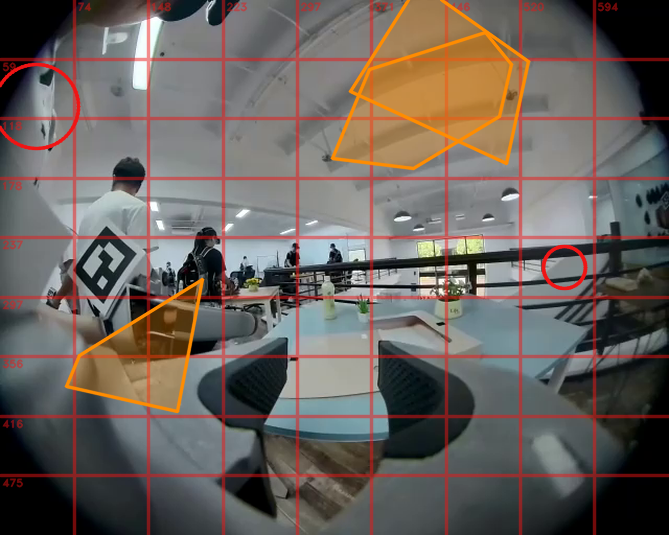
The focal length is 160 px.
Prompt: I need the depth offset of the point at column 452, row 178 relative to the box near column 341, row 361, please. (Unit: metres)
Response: The depth of the point at column 452, row 178 minus the depth of the box near column 341, row 361 comes out to 3.7 m.

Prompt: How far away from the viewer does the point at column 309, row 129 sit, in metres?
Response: The point at column 309, row 129 is at a depth of 2.5 m.

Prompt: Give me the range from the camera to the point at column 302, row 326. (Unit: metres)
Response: Measured from the camera, the point at column 302, row 326 is 0.7 m away.

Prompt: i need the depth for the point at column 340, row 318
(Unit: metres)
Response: The estimated depth of the point at column 340, row 318 from the camera is 0.8 m.

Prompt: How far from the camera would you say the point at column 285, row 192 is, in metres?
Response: From the look of it, the point at column 285, row 192 is 3.3 m from the camera.

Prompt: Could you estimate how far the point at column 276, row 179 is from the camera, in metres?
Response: The point at column 276, row 179 has a depth from the camera of 3.1 m.

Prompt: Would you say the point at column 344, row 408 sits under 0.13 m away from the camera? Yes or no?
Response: No

